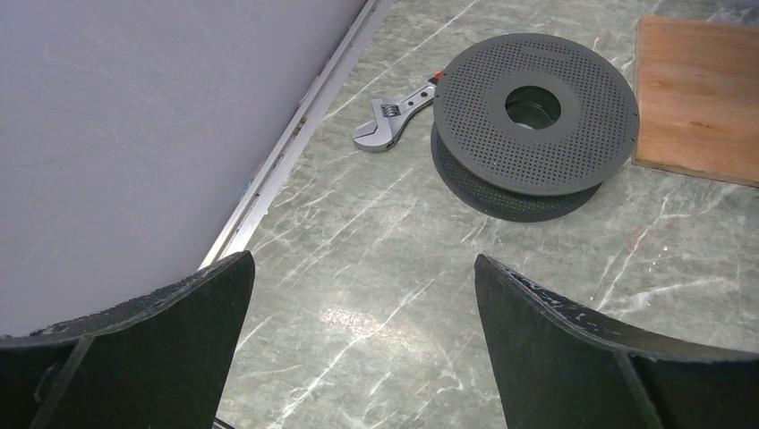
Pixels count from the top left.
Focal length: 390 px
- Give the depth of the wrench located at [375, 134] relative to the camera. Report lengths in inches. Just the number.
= 17.7
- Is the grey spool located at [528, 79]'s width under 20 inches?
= Yes.
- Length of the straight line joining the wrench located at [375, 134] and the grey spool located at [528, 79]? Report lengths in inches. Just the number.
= 6.8
